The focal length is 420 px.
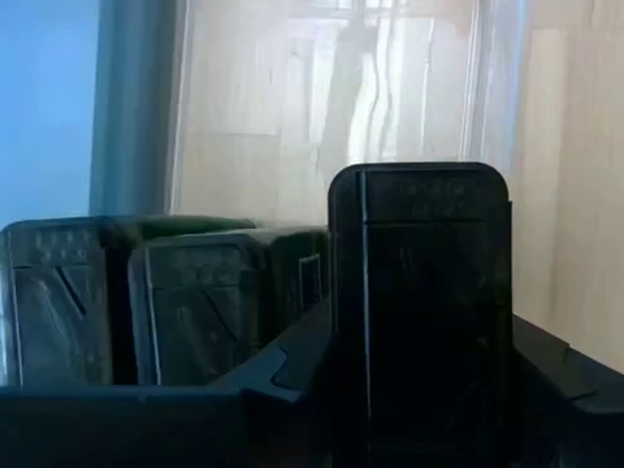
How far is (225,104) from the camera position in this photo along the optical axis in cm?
17.6

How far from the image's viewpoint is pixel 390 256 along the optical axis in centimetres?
6.9

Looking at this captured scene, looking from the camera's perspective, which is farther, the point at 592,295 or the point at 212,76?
the point at 212,76

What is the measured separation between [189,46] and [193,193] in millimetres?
61

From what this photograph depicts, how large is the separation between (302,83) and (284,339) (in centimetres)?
12.0

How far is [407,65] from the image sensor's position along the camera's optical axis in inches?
6.17

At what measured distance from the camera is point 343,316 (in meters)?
0.072

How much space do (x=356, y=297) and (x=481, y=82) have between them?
0.387 feet

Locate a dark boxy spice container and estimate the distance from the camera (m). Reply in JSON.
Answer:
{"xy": [419, 299], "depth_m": 0.069}

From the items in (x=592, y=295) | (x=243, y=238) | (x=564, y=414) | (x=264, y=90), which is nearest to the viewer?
(x=564, y=414)

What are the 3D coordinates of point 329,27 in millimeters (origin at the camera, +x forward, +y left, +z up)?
(165, -7, 81)

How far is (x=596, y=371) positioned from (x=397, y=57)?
13.2cm

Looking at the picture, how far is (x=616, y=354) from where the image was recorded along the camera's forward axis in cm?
13.9

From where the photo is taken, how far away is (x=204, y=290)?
8.2 centimetres

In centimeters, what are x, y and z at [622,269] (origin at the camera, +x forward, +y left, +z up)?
(13.9, -11.1, -1.3)

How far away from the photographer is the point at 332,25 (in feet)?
0.540

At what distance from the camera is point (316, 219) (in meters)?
0.166

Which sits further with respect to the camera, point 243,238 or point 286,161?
point 286,161

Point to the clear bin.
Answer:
(324, 78)
